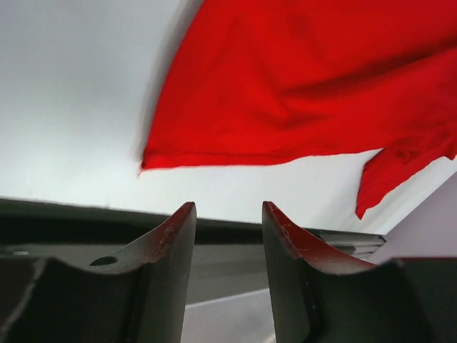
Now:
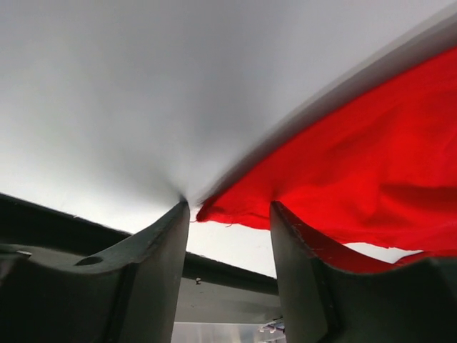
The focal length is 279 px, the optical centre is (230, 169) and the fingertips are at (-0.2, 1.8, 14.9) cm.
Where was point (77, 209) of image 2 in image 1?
[44, 192]
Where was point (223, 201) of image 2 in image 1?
[153, 141]
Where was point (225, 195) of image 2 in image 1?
[152, 134]
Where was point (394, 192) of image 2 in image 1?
[296, 94]
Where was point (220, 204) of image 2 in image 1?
[152, 146]
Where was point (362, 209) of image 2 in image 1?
[274, 115]
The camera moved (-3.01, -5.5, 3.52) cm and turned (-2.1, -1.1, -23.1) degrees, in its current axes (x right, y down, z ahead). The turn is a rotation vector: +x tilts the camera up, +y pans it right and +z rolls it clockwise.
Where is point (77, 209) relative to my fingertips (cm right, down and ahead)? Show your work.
Same point in image 1: (44, 192)
Lens distortion: small
With the camera's turn undone = (44, 192) rotated by (2.1, 1.1, 23.1) degrees = (59, 109)
Disparity in y = 109 − 209 = -100 px
Pixels from centre = 109 − 169 = -60 px
Depth = (focal length × move down − pixels from centre × move ahead) ÷ disparity = (279 × (-5.5) − (-60) × 3.52) ÷ (-100) = (-1534.5 − (-211.2)) ÷ (-100) = -1323.3 ÷ (-100) = 13.2 cm
Right of the camera = (x − centre x) × depth ÷ focal length = (77 − 230) × 13.2 ÷ 279 = -7.2 cm
Down from the camera = (y − centre y) × depth ÷ focal length = (209 − 169) × 13.2 ÷ 279 = 1.9 cm
From the fingertips = (right, down, depth) − fingertips = (-7.2, 1.9, 13.2) − (-0.2, 1.8, 14.9) = (-7.0, 0.1, -1.7) cm
Between the fingers? no
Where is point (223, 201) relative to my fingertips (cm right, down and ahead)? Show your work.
Same point in image 1: (153, 141)
Lens distortion: small
With the camera's turn undone = (153, 141) rotated by (2.1, 1.1, 23.1) degrees = (177, 104)
Disparity in y = 104 − 201 = -97 px
Pixels from centre = 104 − 169 = -65 px
Depth = (focal length × move down − pixels from centre × move ahead) ÷ disparity = (279 × (-5.5) − (-65) × 3.52) ÷ (-97) = (-1534.5 − (-228.8)) ÷ (-97) = -1305.7 ÷ (-97) = 13.5 cm
Right of the camera = (x − centre x) × depth ÷ focal length = (223 − 230) × 13.5 ÷ 279 = -0.3 cm
Down from the camera = (y − centre y) × depth ÷ focal length = (201 − 169) × 13.5 ÷ 279 = 1.5 cm
From the fingertips = (right, down, depth) − fingertips = (-0.3, 1.5, 13.5) − (-0.2, 1.8, 14.9) = (-0.1, -0.3, -1.4) cm
Between the fingers? maybe
